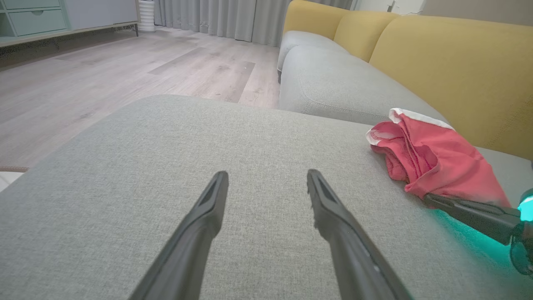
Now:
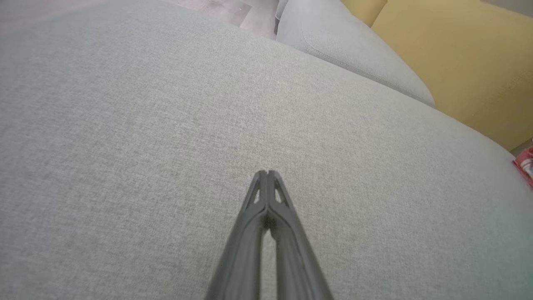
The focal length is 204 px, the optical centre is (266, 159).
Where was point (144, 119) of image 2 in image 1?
[147, 249]
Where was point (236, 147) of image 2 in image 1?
[236, 264]
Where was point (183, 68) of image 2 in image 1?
[184, 176]
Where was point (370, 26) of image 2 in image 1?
[368, 60]
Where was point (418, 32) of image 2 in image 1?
[418, 59]
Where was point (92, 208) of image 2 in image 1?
out of view
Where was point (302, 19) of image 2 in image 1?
[300, 73]
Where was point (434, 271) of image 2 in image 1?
out of view
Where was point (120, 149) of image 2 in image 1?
[124, 290]
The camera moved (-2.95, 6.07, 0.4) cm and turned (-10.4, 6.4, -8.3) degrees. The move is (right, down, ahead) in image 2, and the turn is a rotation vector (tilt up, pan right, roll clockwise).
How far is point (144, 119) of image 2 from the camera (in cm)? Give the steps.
Match in image 1: (147, 249)
Lens distortion: small
Corrected for the turn = (147, 249) rotated by (10.4, -6.4, 8.3) degrees = (112, 193)
Shift in y = 193 − 119 = 74 px
Pixels from centre = 193 − 159 = 34 px
Depth = (focal length × move down − pixels from centre × move ahead) ÷ shift = (204 × 6.07 − 34 × 0.4) ÷ 74 = (1238.28 − 13.6) ÷ 74 = 1224.68 ÷ 74 = 16.5 cm
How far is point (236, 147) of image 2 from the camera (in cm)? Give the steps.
Match in image 1: (236, 264)
Lens distortion: small
Corrected for the turn = (236, 264) rotated by (10.4, -6.4, 8.3) degrees = (203, 216)
Shift in y = 216 − 147 = 69 px
Pixels from centre = 216 − 159 = 57 px
Depth = (focal length × move down − pixels from centre × move ahead) ÷ shift = (204 × 6.07 − 57 × 0.4) ÷ 69 = (1238.28 − 22.8) ÷ 69 = 1215.48 ÷ 69 = 17.6 cm
